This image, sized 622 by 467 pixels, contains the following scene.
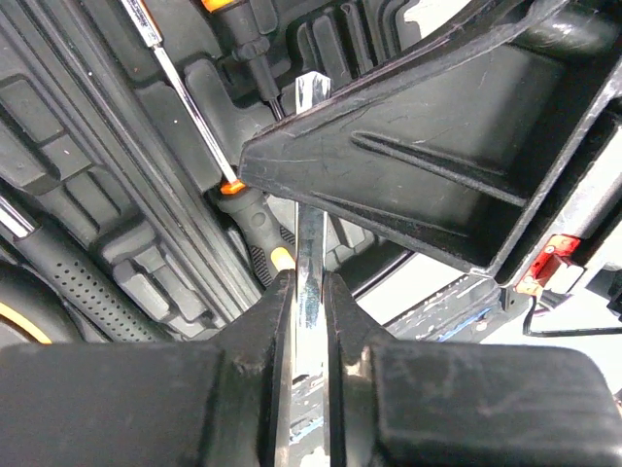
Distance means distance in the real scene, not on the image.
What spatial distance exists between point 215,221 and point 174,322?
2.54 inches

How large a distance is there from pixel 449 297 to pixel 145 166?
0.980ft

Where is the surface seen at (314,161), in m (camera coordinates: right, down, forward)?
(0.001, -0.021, 0.108)

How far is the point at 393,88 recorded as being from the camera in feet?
0.31

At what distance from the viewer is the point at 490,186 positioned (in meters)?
0.10

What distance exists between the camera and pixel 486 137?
10.1 centimetres

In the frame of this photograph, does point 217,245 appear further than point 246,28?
Yes

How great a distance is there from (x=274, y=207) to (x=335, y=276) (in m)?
0.08

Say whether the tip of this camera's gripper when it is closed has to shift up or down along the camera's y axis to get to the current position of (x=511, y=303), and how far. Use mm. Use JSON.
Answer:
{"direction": "down", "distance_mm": 56}

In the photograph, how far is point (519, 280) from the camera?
10.4 centimetres

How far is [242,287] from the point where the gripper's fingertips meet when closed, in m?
0.07

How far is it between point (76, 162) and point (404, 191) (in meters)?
0.13

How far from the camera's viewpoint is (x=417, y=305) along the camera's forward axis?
0.34m

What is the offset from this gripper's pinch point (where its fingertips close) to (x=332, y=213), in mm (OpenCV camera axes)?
(9, -23, -36)

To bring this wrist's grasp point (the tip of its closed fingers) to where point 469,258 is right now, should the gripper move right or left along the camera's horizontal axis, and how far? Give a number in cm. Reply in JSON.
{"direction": "right", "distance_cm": 4.7}

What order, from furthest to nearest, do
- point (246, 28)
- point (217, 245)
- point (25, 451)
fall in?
point (217, 245) → point (246, 28) → point (25, 451)

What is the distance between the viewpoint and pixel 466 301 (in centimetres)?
37.8

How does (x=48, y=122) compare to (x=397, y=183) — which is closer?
(x=397, y=183)

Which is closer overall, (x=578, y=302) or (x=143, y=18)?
(x=143, y=18)

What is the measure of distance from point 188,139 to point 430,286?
25.2 centimetres

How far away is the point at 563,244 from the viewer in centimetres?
9.9

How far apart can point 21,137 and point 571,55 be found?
0.18 meters

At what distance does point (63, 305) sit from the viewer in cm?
18.1

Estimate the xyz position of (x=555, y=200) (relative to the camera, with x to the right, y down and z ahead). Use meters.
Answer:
(0.061, -0.009, 0.094)

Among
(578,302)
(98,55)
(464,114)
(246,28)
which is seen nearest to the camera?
(464,114)

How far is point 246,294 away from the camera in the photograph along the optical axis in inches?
8.36

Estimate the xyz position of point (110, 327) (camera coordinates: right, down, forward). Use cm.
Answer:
(-10.2, 4.6, 19.1)
